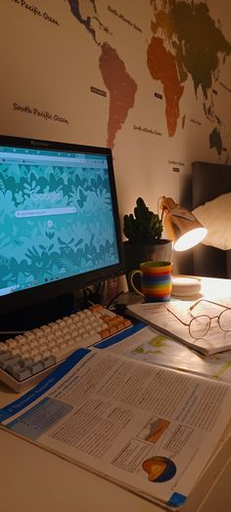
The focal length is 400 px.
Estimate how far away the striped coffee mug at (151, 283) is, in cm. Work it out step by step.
Edges: (130, 281), (172, 281)
Physical span ~ 11.0 cm
Span in pixels = 172 - 130 = 42 px
Distance = focal length * physical span / span in pixels = 400 * 11.0 / 42 = 104.8 cm
